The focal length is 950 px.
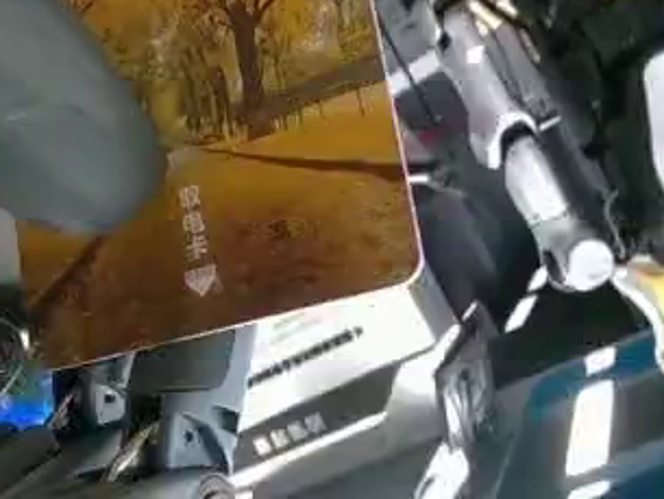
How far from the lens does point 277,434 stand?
6.995 metres

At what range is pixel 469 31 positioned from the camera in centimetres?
188.6

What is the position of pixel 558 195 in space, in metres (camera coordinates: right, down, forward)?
(0.398, -0.096, 1.825)

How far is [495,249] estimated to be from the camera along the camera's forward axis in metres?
7.355

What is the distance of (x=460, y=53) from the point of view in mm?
1870

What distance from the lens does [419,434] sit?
661.3 cm

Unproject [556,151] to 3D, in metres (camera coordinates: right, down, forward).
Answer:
(0.402, -0.178, 1.863)

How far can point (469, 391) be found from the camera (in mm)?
4993

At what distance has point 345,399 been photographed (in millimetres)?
6921

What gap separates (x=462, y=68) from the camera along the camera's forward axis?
187.1 cm

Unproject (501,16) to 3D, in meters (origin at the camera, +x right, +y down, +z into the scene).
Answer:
(0.319, -0.453, 1.962)

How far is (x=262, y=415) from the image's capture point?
277.89 inches
